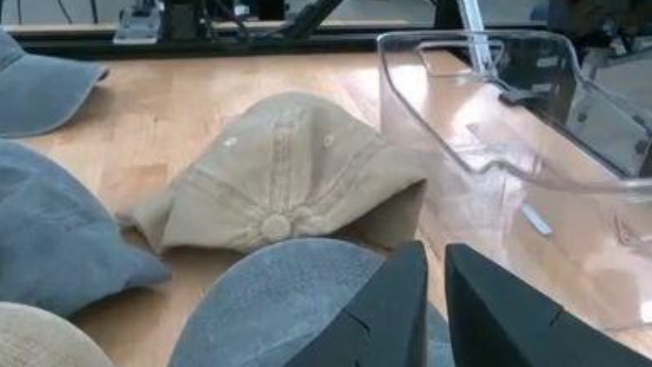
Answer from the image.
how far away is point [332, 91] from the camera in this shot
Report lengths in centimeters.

61.8 centimeters from the camera.

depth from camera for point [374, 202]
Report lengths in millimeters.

Estimated at 324 millimeters.

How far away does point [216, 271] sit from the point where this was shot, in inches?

13.9 inches or so.

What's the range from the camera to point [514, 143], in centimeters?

The camera is 52.0 centimeters from point [514, 143].

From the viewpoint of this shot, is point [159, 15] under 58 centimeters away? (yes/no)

No

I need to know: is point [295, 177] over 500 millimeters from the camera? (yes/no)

No

